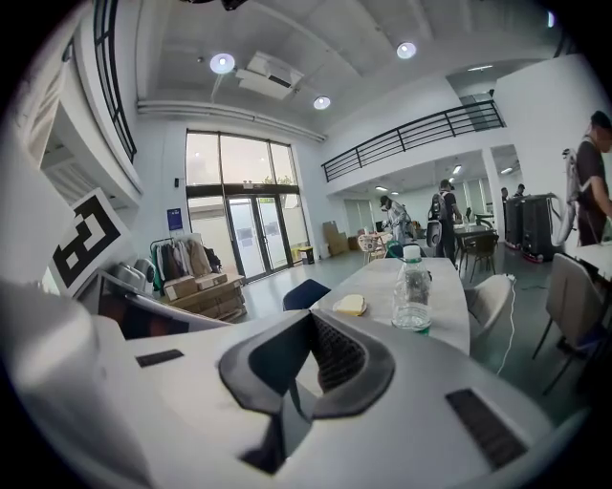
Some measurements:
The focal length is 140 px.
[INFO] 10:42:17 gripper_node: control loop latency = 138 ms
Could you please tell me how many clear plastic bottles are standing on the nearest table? There is one clear plastic bottle on the nearest table.
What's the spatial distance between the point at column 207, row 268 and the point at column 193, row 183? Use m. ~2.14 m
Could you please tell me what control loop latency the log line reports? 138 ms
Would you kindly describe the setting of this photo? It is a large indoor workspace with a high ceiling, glass doors and an upper balcony.
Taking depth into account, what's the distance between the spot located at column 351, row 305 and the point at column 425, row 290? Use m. ~0.45 m
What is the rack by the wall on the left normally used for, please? Hanging clothes
